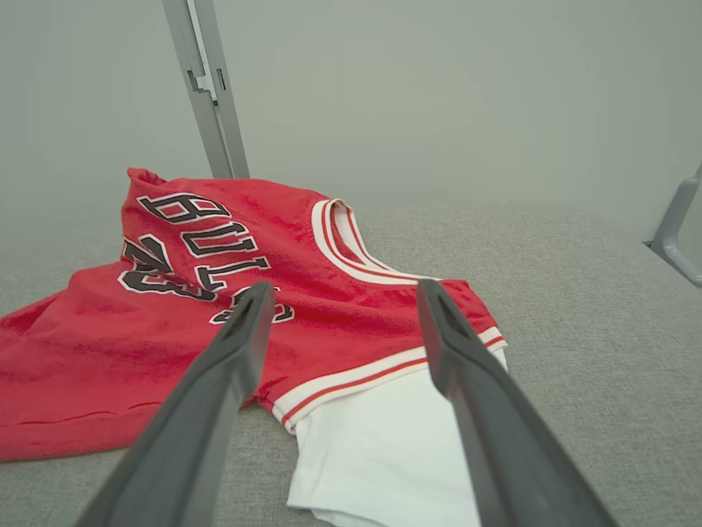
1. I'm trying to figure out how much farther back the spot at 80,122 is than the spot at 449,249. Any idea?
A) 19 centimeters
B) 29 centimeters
B) 29 centimeters
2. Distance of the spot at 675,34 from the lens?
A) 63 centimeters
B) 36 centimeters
A) 63 centimeters
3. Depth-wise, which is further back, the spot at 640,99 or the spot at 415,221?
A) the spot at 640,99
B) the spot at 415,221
A) the spot at 640,99
